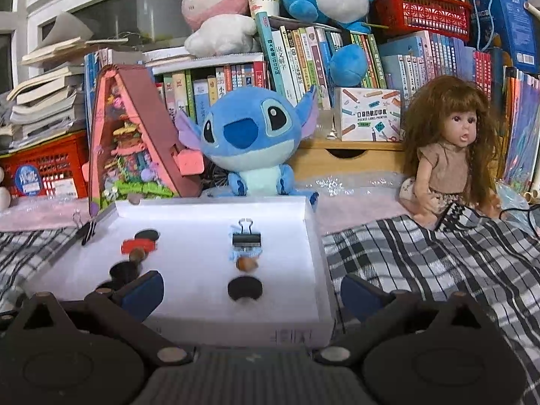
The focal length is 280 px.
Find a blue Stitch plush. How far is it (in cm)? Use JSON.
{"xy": [250, 132], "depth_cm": 34.9}
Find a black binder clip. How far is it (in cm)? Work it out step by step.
Position in the image: (244, 240)
Opposite edges: (232, 234), (260, 234)
Size in pixels = 260 - 232 = 28 px
Real size ~ 3.1 cm
Distance = focal length * real size / size in pixels = 280 * 3.1 / 28 = 31.0 cm
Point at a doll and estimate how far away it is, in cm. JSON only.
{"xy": [451, 127], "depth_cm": 32.8}
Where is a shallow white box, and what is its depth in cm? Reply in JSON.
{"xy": [294, 310], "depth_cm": 23.1}
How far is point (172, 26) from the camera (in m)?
0.634
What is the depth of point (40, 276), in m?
0.228
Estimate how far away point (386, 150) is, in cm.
45.5
